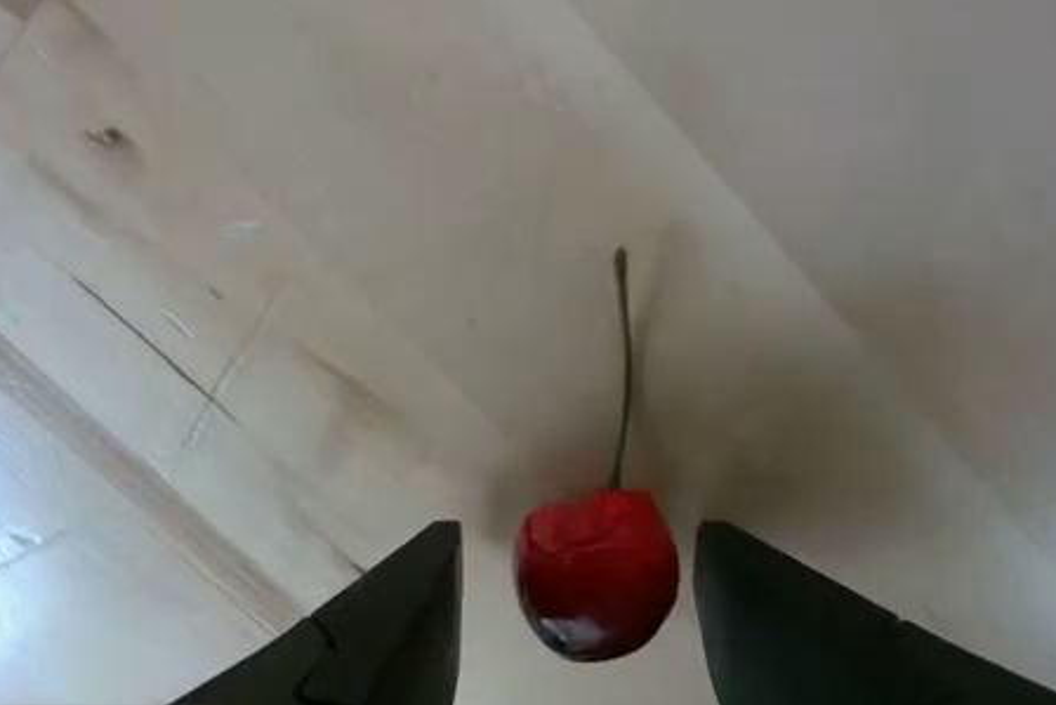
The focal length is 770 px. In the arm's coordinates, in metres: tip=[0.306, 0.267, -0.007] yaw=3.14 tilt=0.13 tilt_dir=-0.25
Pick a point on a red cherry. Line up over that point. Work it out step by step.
Red cherry: at (595, 550)
Where the gripper would land: (594, 562)
Gap right in the image ≈ 0.001 m
Gap up in the image ≈ 0.007 m
Image right, in the arm's axes = (cos(yaw), sin(yaw)) = (cos(3.14), sin(3.14)) = (-1.000, 0.002)
Image up, in the arm's axes = (-sin(yaw), cos(yaw)) = (-0.002, -1.000)
Move = gap right × image right + gap up × image up = 0.001 × (-1.000, 0.002) + 0.007 × (-0.002, -1.000) = (-0.001, -0.007) m
Goal = tip + move = (0.306, 0.267) + (-0.001, -0.007) = (0.305, 0.260) m
Length of the move = √((-0.001)² + (-0.007)²) = 0.007 m
Lined up already (within 0.02 m)? 0.007 < 0.02, so yes
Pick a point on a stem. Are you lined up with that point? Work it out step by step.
Stem: at (621, 255)
Where the gripper would land: (594, 562)
Gap right in the image ≈ 0.003 m
Gap up in the image ≈ 0.042 m
Image right, in the arm's axes = (cos(yaw), sin(yaw)) = (cos(3.14), sin(3.14)) = (-1.000, 0.002)
Image up, in the arm's axes = (-sin(yaw), cos(yaw)) = (-0.002, -1.000)
Move = gap right × image right + gap up × image up = 0.003 × (-1.000, 0.002) + 0.042 × (-0.002, -1.000) = (-0.003, -0.042) m
Goal = tip + move = (0.306, 0.267) + (-0.003, -0.042) = (0.303, 0.225) m
Length of the move = √((-0.003)² + (-0.042)²) = 0.042 m
Lined up (within 0.02 m)? 0.042 ≥ 0.02, so no
